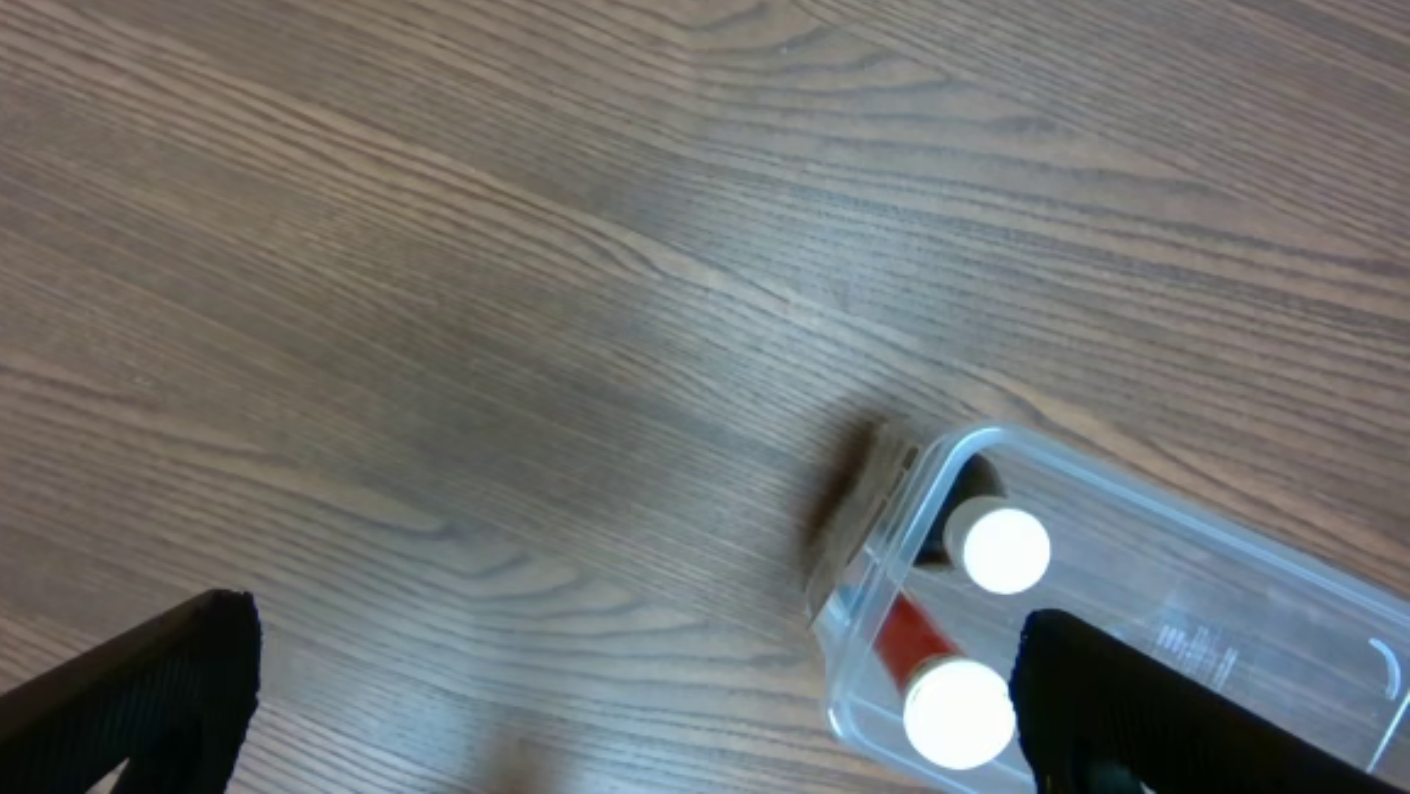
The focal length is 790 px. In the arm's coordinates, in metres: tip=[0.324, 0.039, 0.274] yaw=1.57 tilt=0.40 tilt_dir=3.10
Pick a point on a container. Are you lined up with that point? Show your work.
Container: at (1255, 619)
Spot straight below the gripper: (621, 398)
Offset right in the picture ~ 0.314 m
Offset up in the picture ~ -0.106 m
Picture right, in the arm's axes = (cos(yaw), sin(yaw)) = (cos(1.57), sin(1.57)) = (0.001, 1.000)
Picture up, in the arm's axes = (-sin(yaw), cos(yaw)) = (-1.000, 0.001)
Move = offset right * picture right + offset up * picture up = 0.314 * (0.001, 1.000) + (-0.106) * (-1.000, 0.001) = (0.106, 0.314) m
Target = tip + move = (0.324, 0.039) + (0.106, 0.314) = (0.430, 0.353) m
Distance to move = sqrt(0.106**2 + 0.314**2) = 0.331 m
Lined up (within 0.02 m)? 0.331 >= 0.02, so no
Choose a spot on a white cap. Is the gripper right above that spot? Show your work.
White cap: at (997, 537)
Spot straight below the gripper: (621, 398)
Offset right in the picture ~ 0.127 m
Offset up in the picture ~ -0.033 m
Picture right, in the arm's axes = (cos(yaw), sin(yaw)) = (cos(1.57), sin(1.57)) = (0.001, 1.000)
Picture up, in the arm's axes = (-sin(yaw), cos(yaw)) = (-1.000, 0.001)
Move = offset right * picture right + offset up * picture up = 0.127 * (0.001, 1.000) + (-0.033) * (-1.000, 0.001) = (0.033, 0.127) m
Target = tip + move = (0.324, 0.039) + (0.033, 0.127) = (0.357, 0.166) m
Distance to move = sqrt(0.033**2 + 0.127**2) = 0.131 m
Lined up (within 0.02 m)? 0.131 >= 0.02, so no
